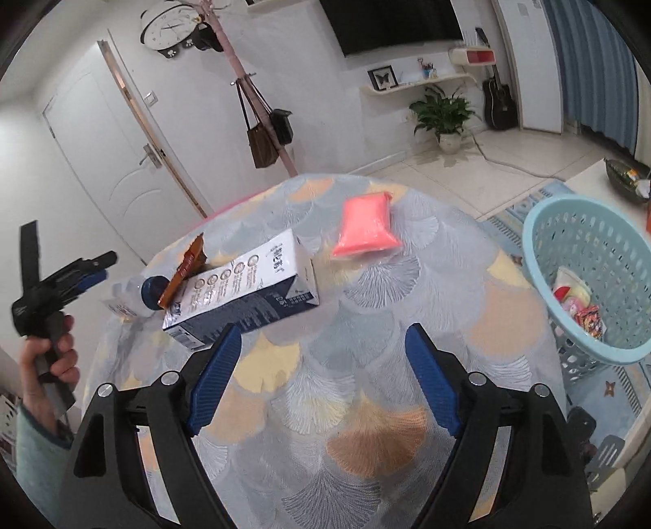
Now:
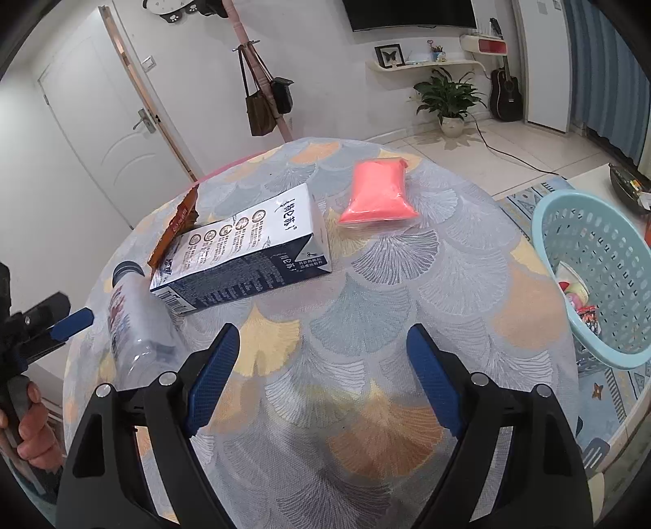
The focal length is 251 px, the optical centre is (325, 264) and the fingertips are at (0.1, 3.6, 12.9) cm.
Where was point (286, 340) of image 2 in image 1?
[288, 361]
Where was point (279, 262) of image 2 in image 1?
[272, 300]
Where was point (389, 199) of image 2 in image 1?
[374, 232]
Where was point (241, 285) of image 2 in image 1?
[242, 321]
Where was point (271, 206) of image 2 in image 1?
[263, 251]
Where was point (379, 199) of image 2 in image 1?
[365, 233]
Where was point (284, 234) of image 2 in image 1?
[274, 276]
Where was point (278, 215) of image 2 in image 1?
[269, 259]
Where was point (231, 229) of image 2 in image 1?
[230, 273]
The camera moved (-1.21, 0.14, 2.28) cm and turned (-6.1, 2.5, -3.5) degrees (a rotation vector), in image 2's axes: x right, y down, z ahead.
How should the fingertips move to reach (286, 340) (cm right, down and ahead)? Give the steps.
Match in image 1: (288, 361)
Lens distortion: too large to triangulate
Depth by eye ≈ 14.1 cm
Right of the camera ≈ -2.3 cm
Down from the camera ≈ 4.4 cm
From the fingertips = (right, down, depth) - fingertips = (-2.3, 4.4, 14.1) - (0.1, 3.6, 12.9) = (-2.4, 0.8, 1.2) cm
Between the fingers? maybe
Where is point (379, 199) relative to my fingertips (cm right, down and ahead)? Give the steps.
Match in image 1: (365, 233)
Lens distortion: small
Corrected for the turn = (365, 233) rotated by (6.1, -2.5, 3.5) degrees = (357, 208)
Disparity in x = 357 - 379 = -22 px
Pixels from centre = 357 - 325 = 32 px
Depth = (focal length * move right - pixels from centre * move ahead) / disparity = (251 * (-1.21) - 32 * 2.28) / (-22) = (-303.71 - 72.96) / (-22) = -376.67 / (-22) = 17.1 cm
Right of the camera ≈ 3.8 cm
Down from the camera ≈ -4.6 cm
From the fingertips = (right, down, depth) - fingertips = (3.8, -4.6, 17.1) - (0.1, 3.6, 12.9) = (3.7, -8.2, 4.2) cm
Between the fingers? no
